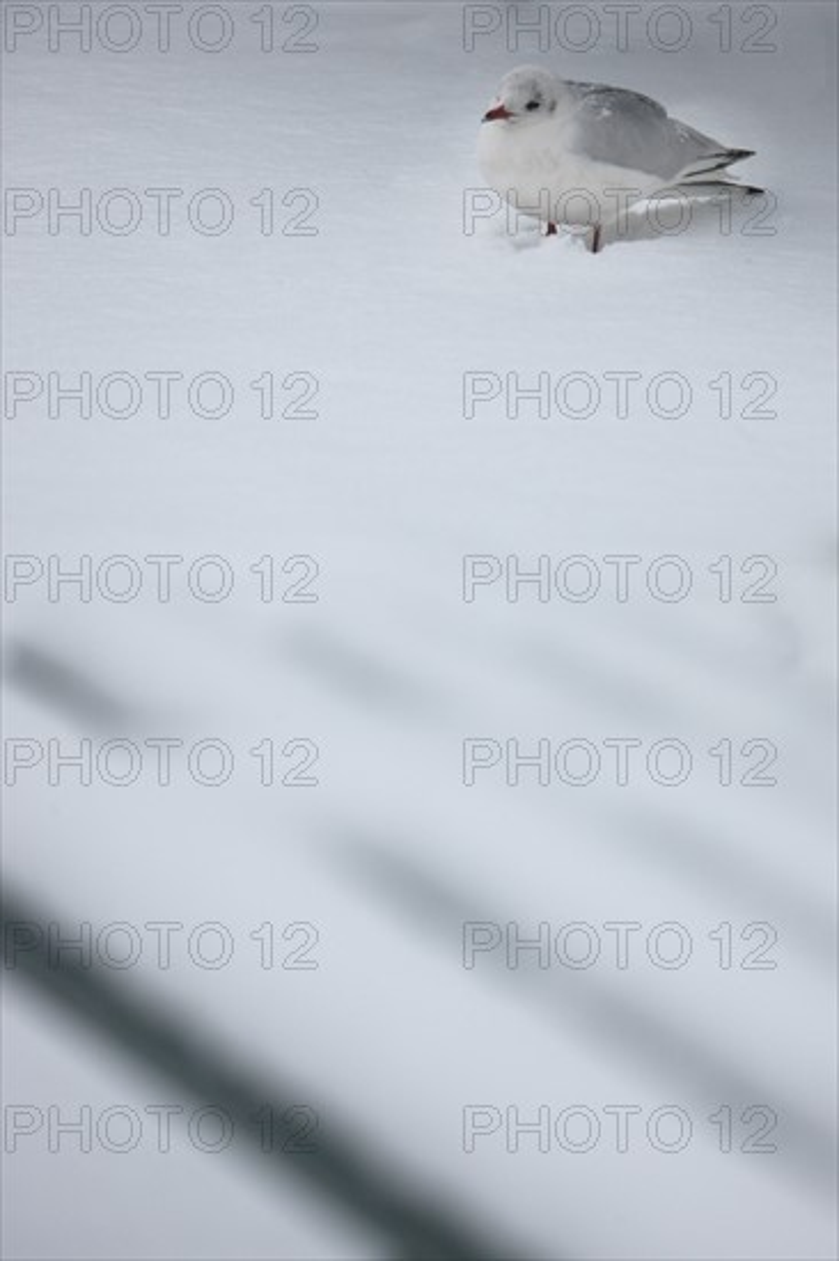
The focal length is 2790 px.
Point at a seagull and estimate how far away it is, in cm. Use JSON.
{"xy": [592, 152], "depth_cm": 300.8}
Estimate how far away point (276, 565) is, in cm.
273.5
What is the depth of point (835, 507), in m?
2.751
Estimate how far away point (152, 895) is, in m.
2.440
